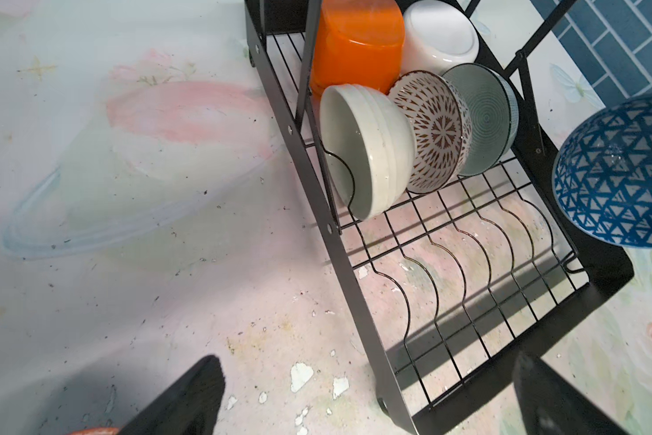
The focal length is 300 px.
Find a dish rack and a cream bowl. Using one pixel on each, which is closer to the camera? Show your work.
Dish rack: at (469, 275), depth: about 32.6 cm
Cream bowl: at (366, 129), depth: about 21.6 cm
Comparison: 21.6 < 32.6
Closer to the camera: cream bowl
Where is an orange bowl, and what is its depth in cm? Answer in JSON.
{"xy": [360, 26], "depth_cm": 28.0}
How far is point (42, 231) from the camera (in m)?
0.24
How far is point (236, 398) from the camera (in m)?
0.23
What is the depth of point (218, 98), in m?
0.33
